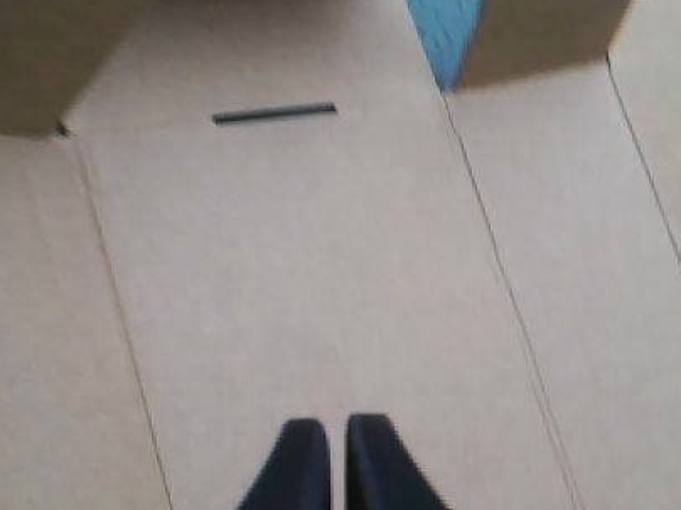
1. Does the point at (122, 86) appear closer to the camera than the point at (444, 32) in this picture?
Yes
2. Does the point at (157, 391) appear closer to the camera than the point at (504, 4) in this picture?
Yes
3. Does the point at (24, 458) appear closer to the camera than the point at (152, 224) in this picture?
Yes
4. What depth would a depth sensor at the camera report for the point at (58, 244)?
12.5 inches from the camera.
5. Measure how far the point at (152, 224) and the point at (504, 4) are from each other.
Best guess: 7.8 inches.
